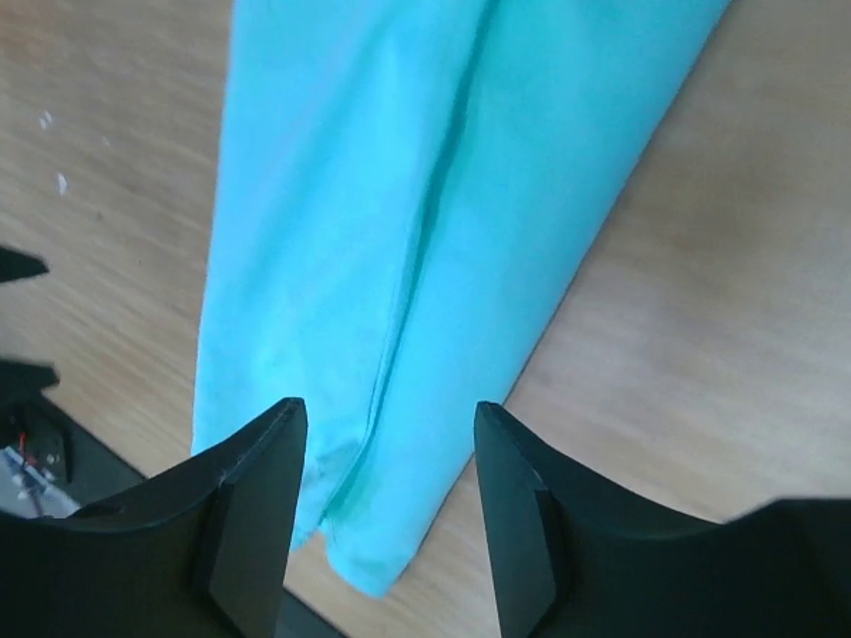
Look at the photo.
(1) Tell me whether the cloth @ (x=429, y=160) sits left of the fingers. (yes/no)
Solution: No.
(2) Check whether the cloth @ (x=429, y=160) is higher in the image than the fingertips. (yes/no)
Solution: Yes.
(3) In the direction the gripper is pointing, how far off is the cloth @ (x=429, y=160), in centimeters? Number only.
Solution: 11.8
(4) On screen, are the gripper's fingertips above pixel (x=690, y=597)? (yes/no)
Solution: Yes.
